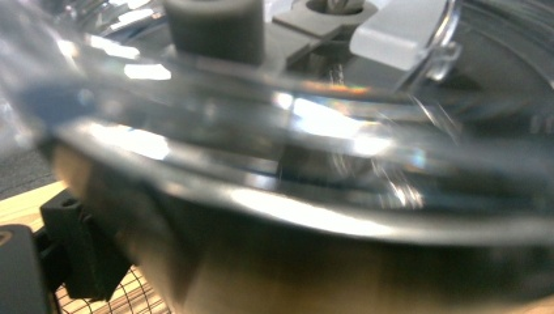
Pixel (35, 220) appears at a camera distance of 0.281 meters.
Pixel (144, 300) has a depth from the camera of 0.233 meters.
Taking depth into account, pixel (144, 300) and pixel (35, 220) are 0.150 meters apart.
